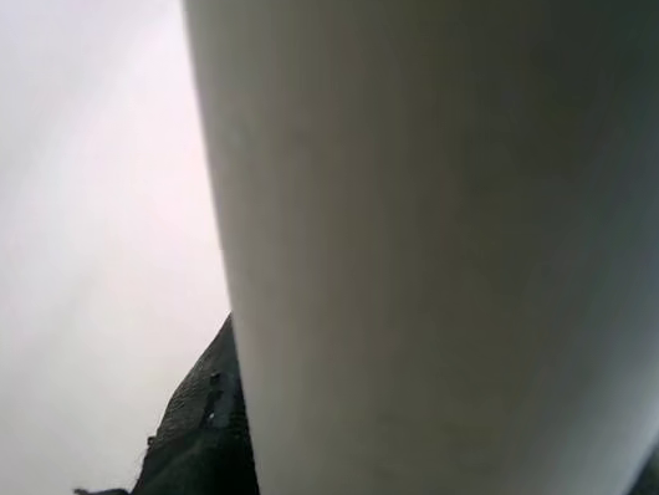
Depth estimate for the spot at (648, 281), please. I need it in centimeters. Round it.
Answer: 7 centimeters
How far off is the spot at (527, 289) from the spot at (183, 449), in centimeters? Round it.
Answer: 4 centimeters
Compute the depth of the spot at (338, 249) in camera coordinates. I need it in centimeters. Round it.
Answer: 5 centimeters
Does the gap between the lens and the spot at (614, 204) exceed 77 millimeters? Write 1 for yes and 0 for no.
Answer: 0
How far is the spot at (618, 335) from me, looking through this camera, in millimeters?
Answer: 63 millimeters
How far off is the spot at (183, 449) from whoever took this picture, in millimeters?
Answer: 61 millimeters
